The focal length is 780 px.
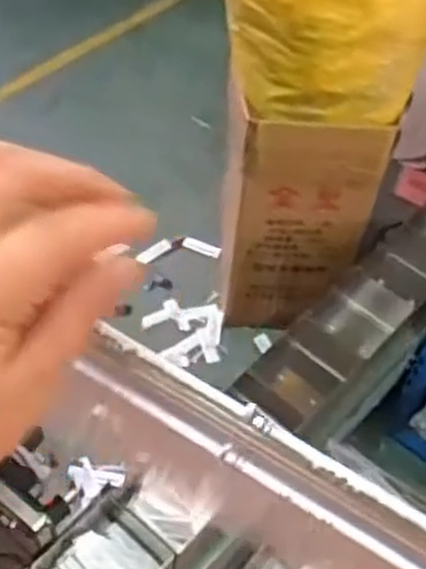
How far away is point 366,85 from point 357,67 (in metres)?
0.040

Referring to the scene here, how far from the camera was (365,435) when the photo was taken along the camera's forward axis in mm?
1570

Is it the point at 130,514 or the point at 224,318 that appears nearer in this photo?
the point at 130,514

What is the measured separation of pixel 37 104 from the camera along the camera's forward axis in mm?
2340

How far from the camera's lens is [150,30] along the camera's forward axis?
236.9cm

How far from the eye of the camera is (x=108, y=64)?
2.357 meters

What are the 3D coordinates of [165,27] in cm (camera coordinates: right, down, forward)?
(-14.0, -74.9, 236.0)

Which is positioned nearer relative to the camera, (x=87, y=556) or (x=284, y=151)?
(x=87, y=556)

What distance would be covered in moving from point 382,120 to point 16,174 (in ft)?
3.809

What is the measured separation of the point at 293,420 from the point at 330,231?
0.433 metres

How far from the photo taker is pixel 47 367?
0.848ft

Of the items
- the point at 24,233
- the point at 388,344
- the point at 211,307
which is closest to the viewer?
the point at 24,233

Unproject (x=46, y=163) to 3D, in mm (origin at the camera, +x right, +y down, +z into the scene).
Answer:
(-56, -40, 265)

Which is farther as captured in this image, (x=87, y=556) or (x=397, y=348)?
(x=397, y=348)

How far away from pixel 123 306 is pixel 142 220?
147.7 cm

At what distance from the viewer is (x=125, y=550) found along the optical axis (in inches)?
42.53

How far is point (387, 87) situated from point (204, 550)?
777mm

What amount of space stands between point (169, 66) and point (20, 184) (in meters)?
2.133

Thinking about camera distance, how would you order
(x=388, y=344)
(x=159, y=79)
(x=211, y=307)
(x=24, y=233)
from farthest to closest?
1. (x=159, y=79)
2. (x=211, y=307)
3. (x=388, y=344)
4. (x=24, y=233)

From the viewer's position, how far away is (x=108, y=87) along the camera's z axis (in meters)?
2.329

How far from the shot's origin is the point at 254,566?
130.2 centimetres

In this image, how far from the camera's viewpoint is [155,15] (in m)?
2.387

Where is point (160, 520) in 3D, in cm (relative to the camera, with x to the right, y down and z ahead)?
(-7.6, 34.0, 110.5)
